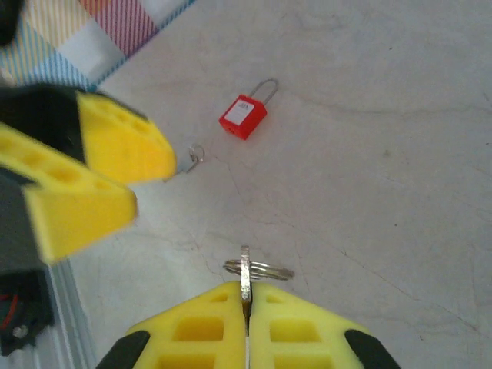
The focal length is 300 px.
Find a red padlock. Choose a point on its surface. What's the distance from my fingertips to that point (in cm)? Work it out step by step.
Where the fingertips would meet: pixel (247, 299), depth ≈ 9.3 cm
Red padlock: pixel (244, 114), depth ≈ 35.2 cm
Forward = object depth - fingertip depth = 35.2 - 9.3 = 25.9 cm
Right of the fingertips ≈ 0.1 cm
Down from the fingertips ≈ -11.7 cm
Distance = √(forward² + right² + down²) = √(25.9² + 0.1² + (-11.7)²) = 28.4 cm
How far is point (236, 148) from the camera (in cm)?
36.1
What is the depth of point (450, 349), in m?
0.20
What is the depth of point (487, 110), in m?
0.27
